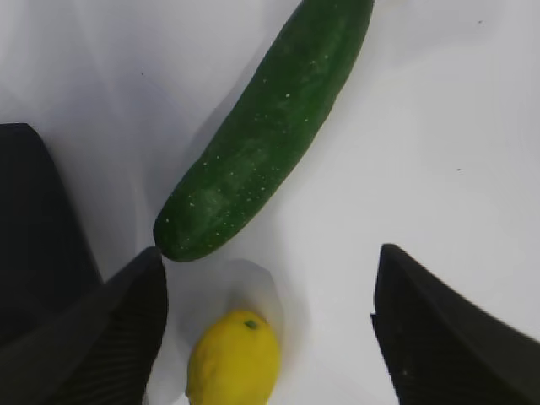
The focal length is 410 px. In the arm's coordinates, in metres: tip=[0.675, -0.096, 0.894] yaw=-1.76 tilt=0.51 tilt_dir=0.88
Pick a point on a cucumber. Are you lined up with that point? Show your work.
Cucumber: pixel (276, 118)
Going straight down, the gripper lands at: (355, 199)
Gap right in the picture ≈ -0.028 m
Gap up in the picture ≈ 0.042 m
Picture right, in the arm's axes = (cos(yaw), sin(yaw)) = (cos(-1.76), sin(-1.76)) = (-0.188, -0.982)
Picture up, in the arm's axes = (-sin(yaw), cos(yaw)) = (0.982, -0.188)
Move = gap right · picture right + gap up · picture up = -0.028 · (-0.188, -0.982) + 0.042 · (0.982, -0.188) = (0.047, 0.020) m
Target = tip + move = (0.675, -0.096) + (0.047, 0.020) = (0.722, -0.076) m
Length of the move = √(0.047² + 0.020²) = 0.051 m
Lined up (within 0.02 m)? 0.051 ≥ 0.02, so no
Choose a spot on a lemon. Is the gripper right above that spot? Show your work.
Lemon: pixel (233, 367)
Going straight down, the gripper lands at: (355, 199)
Gap right in the picture ≈ -0.050 m
Gap up in the picture ≈ -0.084 m
Picture right, in the arm's axes = (cos(yaw), sin(yaw)) = (cos(-1.76), sin(-1.76)) = (-0.188, -0.982)
Picture up, in the arm's axes = (-sin(yaw), cos(yaw)) = (0.982, -0.188)
Move = gap right · picture right + gap up · picture up = -0.050 · (-0.188, -0.982) + (-0.084) · (0.982, -0.188) = (-0.073, 0.065) m
Target = tip + move = (0.675, -0.096) + (-0.073, 0.065) = (0.602, -0.031) m
Length of the move = √((-0.073)² + 0.065²) = 0.098 m
Lined up (within 0.02 m)? 0.098 ≥ 0.02, so no
